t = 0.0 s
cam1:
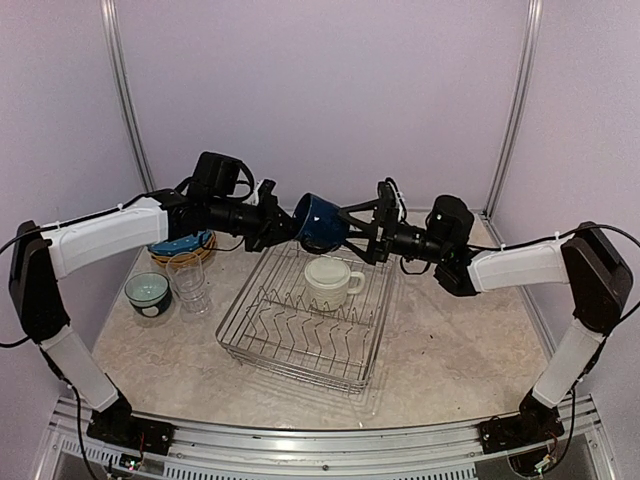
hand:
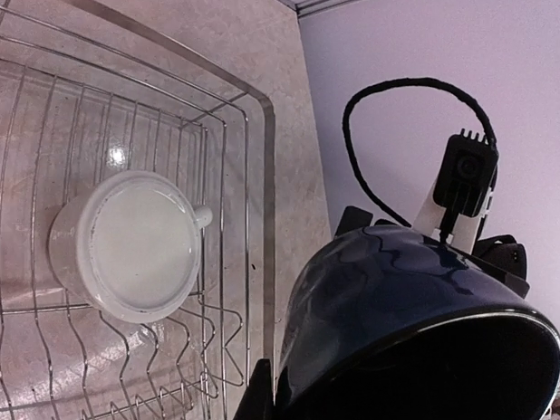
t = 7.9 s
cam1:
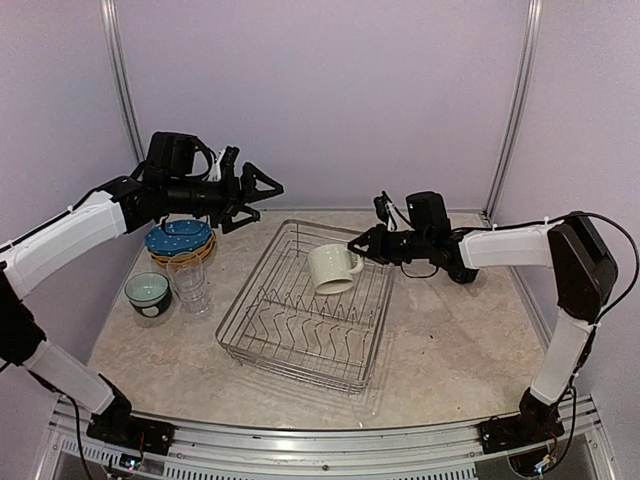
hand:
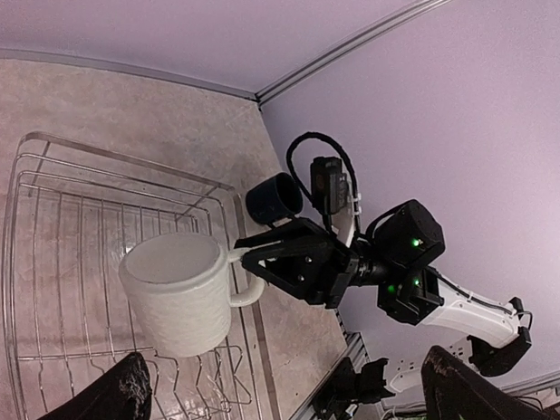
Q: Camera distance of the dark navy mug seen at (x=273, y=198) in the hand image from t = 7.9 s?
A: about 0.614 m
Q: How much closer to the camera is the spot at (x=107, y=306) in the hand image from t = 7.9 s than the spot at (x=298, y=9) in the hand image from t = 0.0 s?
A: 0.345 m
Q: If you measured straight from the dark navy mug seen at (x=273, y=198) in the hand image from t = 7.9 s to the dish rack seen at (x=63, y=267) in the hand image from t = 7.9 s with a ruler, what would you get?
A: about 0.394 m
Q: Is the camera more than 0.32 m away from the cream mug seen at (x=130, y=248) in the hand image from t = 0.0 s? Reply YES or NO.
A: NO
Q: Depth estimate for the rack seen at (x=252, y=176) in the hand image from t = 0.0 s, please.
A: about 0.481 m
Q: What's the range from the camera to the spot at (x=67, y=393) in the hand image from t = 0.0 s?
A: about 0.216 m
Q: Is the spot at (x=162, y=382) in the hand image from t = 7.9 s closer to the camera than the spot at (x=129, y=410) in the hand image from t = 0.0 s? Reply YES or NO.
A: NO
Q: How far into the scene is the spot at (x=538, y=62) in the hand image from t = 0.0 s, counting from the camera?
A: about 0.460 m
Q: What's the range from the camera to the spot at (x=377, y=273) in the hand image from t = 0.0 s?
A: about 0.081 m
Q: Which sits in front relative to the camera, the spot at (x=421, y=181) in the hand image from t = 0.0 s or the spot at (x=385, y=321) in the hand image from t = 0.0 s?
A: the spot at (x=385, y=321) in the hand image from t = 0.0 s
